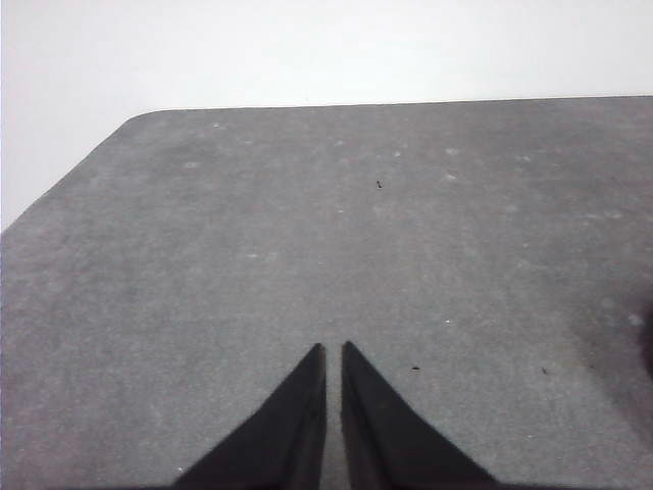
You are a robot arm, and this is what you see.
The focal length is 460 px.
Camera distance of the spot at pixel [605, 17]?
65.4 cm from the camera.
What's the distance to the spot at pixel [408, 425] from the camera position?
Around 8.2 cm.
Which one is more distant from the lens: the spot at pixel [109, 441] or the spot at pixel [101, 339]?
Farther: the spot at pixel [101, 339]
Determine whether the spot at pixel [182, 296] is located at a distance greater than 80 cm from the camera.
no
